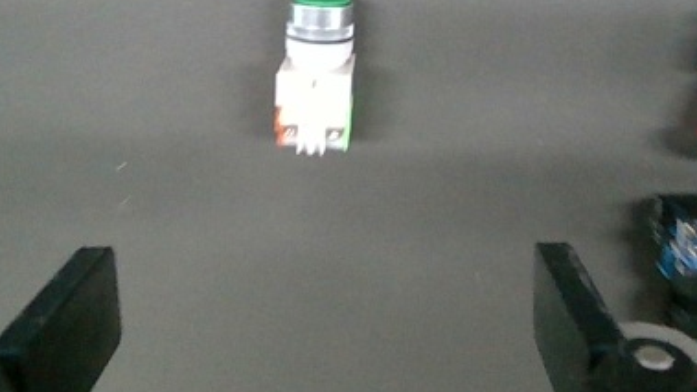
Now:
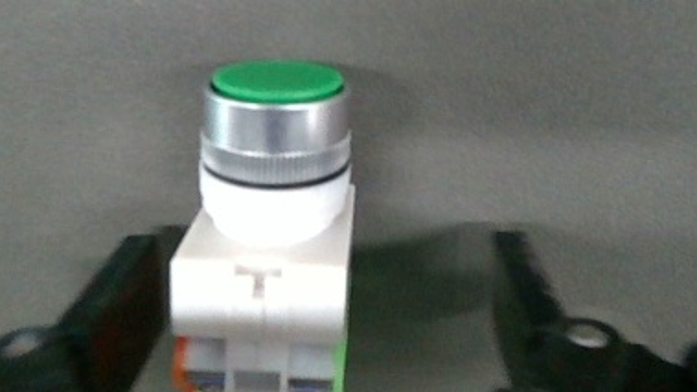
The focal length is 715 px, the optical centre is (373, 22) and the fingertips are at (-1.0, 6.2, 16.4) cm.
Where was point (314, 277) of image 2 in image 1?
[337, 82]
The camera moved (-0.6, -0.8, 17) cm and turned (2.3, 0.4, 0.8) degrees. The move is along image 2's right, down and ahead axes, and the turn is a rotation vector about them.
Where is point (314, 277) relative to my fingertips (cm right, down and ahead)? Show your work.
In image 1: (337, 82)
Lens distortion: small
Corrected for the turn = (337, 82) rotated by (-2.3, -0.4, -0.8) degrees = (333, 112)
Shift in y = 112 - 277 = -165 px
Pixels from centre = 112 - 22 = 90 px
Depth = (focal length * move down - pixels from centre * move ahead) / shift = (715 * (-0.8) - 90 * 17) / (-165) = (-572 - 1530) / (-165) = -2102 / (-165) = 12.7 cm
Right of the camera = (x - centre x) * depth / focal length = (314 - 373) * 12.7 / 715 = -1.0 cm
Down from the camera = (y - centre y) * depth / focal length = (277 - 22) * 12.7 / 715 = 4.5 cm
Offset = (right, down, depth) - fingertips = (-1.0, 4.5, 12.7) - (-1.0, 6.2, 16.4) = (0.0, -1.7, -3.7) cm
Would closing now pinch that exact spot? no
